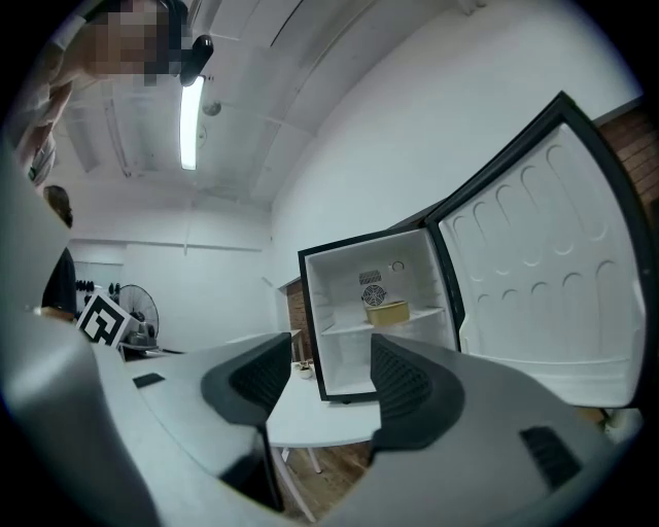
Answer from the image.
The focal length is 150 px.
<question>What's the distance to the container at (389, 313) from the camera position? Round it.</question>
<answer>15 in</answer>
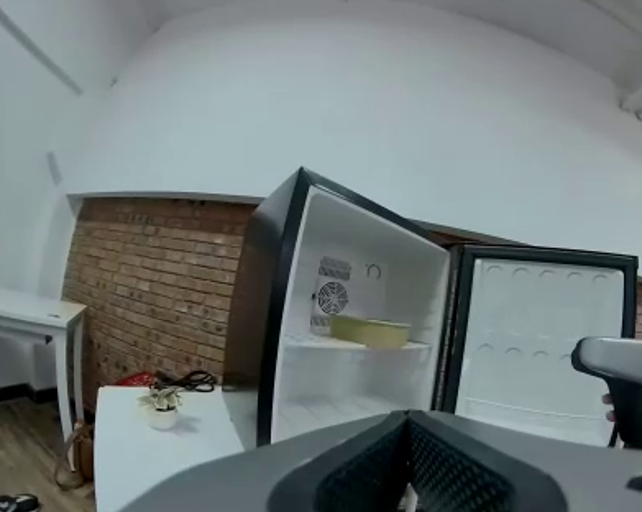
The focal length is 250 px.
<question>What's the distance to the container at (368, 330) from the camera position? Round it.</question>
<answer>17 in</answer>
